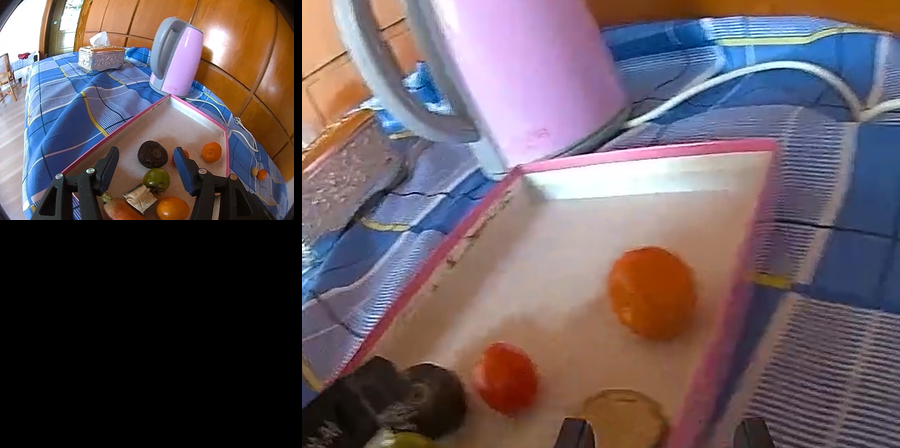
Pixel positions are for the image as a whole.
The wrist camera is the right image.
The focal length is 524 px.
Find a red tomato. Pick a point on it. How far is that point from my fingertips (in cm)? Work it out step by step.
Where the fingertips would meet: pixel (666, 436), depth ≈ 12.9 cm
Red tomato: pixel (504, 376), depth ≈ 20.9 cm
Forward = object depth − fingertip depth = 20.9 − 12.9 = 8.0 cm
Right of the fingertips ≈ -6.6 cm
Down from the fingertips ≈ -0.2 cm
Straight-line distance = √(forward² + right² + down²) = √(8.0² + (-6.6)² + (-0.2)²) = 10.4 cm
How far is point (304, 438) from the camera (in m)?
0.10
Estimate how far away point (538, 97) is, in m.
0.36
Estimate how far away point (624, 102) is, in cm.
41.3
